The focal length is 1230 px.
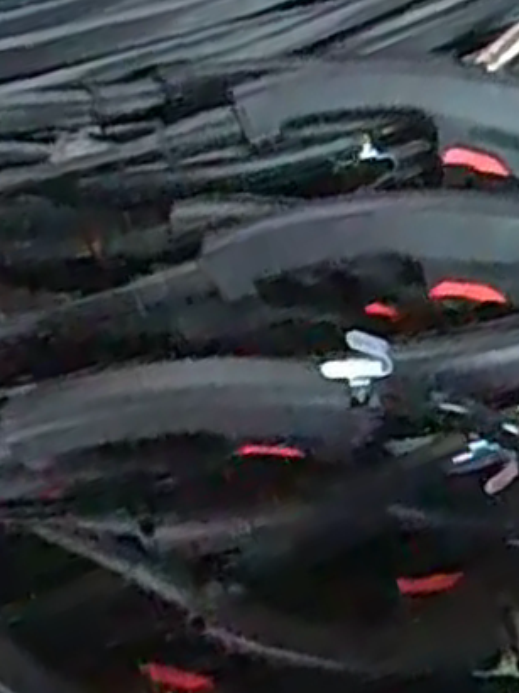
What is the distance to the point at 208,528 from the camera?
599 mm

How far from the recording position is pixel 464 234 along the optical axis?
0.539m

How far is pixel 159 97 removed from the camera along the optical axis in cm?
63.6

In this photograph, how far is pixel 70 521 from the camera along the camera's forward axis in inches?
23.56

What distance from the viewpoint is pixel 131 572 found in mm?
593

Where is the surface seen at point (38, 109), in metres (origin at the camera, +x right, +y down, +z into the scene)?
(-0.115, -0.124, 0.641)

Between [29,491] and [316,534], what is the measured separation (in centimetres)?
14.1

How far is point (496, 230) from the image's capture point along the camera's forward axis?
535 millimetres

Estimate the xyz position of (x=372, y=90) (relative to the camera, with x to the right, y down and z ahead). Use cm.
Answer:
(5.6, -12.7, 60.2)

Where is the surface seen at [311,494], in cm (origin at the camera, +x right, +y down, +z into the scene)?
(2.6, 7.3, 60.9)

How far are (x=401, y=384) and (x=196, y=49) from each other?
0.262 metres

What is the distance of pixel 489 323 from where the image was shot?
1.842 ft

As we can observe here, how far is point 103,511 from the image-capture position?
59.7 cm

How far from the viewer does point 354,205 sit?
555mm
